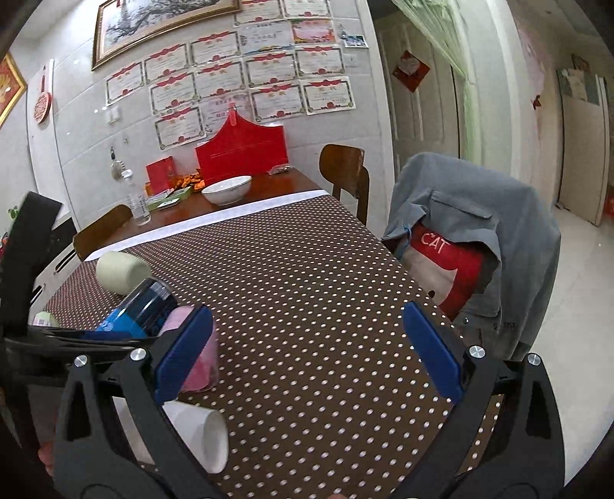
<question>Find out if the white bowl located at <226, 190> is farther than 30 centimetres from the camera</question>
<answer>Yep.</answer>
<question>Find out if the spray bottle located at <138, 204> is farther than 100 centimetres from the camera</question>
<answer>Nope.</answer>
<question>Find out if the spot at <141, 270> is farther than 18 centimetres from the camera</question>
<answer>Yep.</answer>
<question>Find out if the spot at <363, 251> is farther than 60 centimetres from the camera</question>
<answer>Nope.</answer>
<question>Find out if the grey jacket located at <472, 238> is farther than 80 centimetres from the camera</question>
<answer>Nope.</answer>
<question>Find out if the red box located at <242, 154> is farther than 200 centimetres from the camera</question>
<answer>Nope.</answer>
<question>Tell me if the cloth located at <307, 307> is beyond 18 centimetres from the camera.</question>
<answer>Yep.</answer>
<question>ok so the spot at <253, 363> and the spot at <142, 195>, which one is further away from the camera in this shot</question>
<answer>The spot at <142, 195>.</answer>
